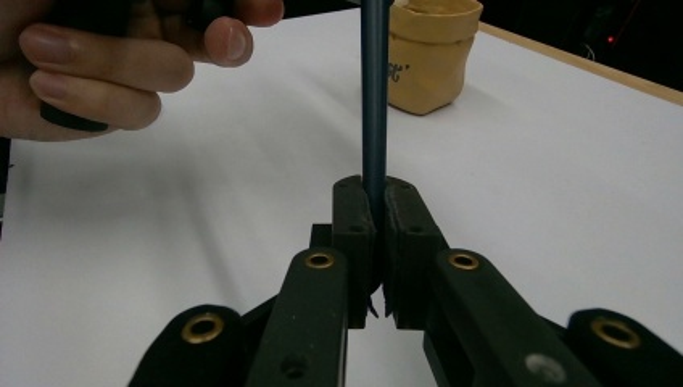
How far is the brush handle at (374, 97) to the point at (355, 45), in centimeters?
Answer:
34.9 cm
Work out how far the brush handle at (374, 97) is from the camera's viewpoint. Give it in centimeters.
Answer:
8.0 cm
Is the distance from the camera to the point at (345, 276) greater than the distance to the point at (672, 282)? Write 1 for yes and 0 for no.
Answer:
0
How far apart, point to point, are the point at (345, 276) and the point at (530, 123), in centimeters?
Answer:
27.3 cm
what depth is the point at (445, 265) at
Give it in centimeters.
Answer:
6.9 cm
